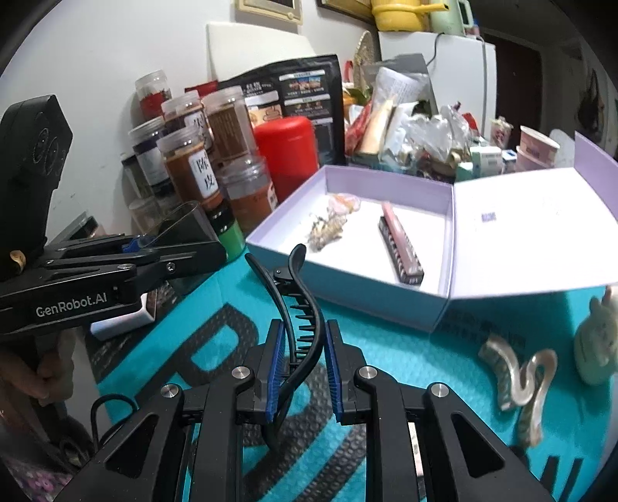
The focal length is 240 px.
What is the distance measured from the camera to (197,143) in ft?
0.818

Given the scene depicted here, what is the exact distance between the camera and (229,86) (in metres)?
0.354

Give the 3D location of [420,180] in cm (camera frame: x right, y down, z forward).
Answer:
(18.0, -12.9, 32.1)

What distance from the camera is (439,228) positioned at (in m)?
0.314

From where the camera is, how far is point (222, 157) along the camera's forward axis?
0.305 meters

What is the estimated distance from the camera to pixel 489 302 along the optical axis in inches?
8.48

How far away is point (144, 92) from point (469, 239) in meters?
0.507

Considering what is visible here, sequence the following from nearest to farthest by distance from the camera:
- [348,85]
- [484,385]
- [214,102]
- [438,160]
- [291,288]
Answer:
[291,288]
[484,385]
[214,102]
[438,160]
[348,85]

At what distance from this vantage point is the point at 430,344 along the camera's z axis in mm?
201

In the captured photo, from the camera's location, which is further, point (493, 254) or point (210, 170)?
point (210, 170)

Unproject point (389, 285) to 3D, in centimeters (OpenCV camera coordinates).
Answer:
(7.4, 1.9, 19.6)

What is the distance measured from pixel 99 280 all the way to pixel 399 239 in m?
0.280

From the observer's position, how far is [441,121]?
337 millimetres

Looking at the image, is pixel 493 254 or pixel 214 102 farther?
pixel 214 102

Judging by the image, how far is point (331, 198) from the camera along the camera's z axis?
0.385m

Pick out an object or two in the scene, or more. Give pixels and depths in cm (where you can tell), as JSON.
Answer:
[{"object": "black hair clip", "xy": [298, 309]}, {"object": "teal mat", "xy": [406, 347], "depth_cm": 20.5}, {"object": "pale green figurine", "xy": [596, 347]}]

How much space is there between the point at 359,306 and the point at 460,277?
0.108 m

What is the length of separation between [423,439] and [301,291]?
0.314 feet
